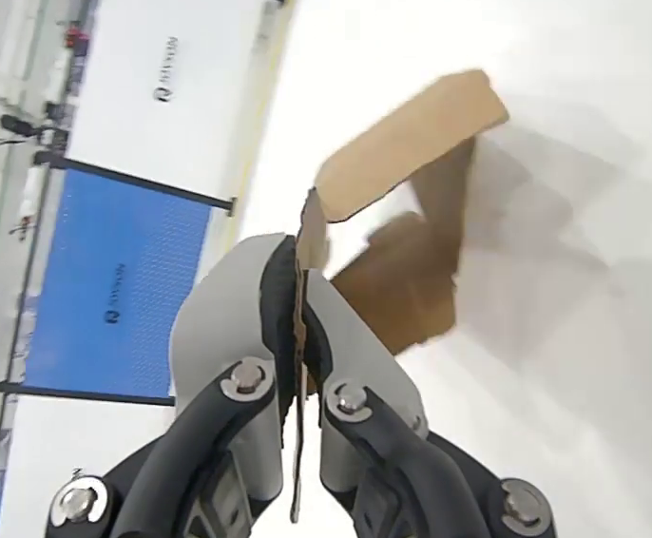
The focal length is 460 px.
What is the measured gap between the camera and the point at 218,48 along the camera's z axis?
112.80 inches

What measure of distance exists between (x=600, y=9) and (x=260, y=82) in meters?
2.993

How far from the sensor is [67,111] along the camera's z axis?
2684mm

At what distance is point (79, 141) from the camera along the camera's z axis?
2.626m

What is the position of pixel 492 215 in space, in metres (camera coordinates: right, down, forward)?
(0.090, -0.029, 0.251)

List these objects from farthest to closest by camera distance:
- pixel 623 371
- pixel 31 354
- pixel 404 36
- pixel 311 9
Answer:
pixel 31 354 → pixel 311 9 → pixel 404 36 → pixel 623 371

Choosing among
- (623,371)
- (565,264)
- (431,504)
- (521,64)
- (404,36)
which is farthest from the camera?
(404,36)

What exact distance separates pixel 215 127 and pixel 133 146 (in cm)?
52.9

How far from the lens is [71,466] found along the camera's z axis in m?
2.840

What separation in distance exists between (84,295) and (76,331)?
240 mm

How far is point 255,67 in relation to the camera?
298.1 cm

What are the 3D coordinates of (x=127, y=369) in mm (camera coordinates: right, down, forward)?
(-1316, 666, 2926)

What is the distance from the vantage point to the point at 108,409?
9.571 ft

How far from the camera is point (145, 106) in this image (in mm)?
2745

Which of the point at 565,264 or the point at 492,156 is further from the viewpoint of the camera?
the point at 492,156

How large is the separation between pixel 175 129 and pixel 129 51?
1.694 ft

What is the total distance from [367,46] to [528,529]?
427 millimetres

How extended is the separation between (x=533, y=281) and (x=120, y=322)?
3024 mm

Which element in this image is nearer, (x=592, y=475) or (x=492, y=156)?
(x=592, y=475)

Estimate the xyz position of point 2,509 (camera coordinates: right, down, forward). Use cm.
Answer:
(-208.1, 154.4, 268.5)

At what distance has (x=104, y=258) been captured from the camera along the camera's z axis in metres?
2.764

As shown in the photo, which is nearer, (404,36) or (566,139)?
(566,139)

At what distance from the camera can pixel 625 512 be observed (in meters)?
0.162
